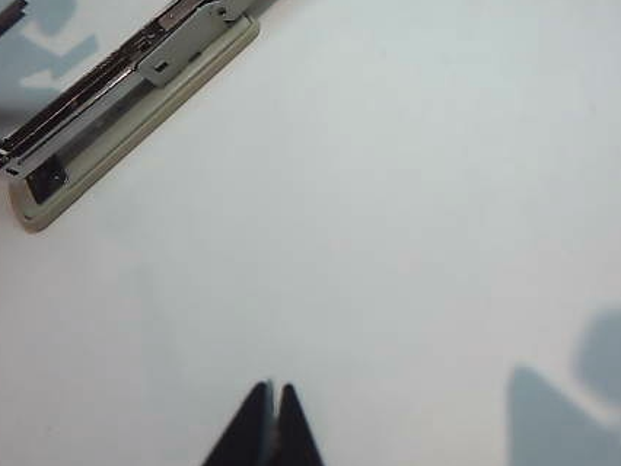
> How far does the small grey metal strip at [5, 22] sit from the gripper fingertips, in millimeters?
Looks like 327 mm.
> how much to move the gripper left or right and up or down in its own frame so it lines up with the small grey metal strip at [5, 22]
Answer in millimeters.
It's 174 mm left and 50 mm down in the gripper's frame.
